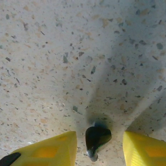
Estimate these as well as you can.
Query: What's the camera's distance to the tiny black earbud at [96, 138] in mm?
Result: 83
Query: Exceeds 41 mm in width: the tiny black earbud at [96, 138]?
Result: Nope.
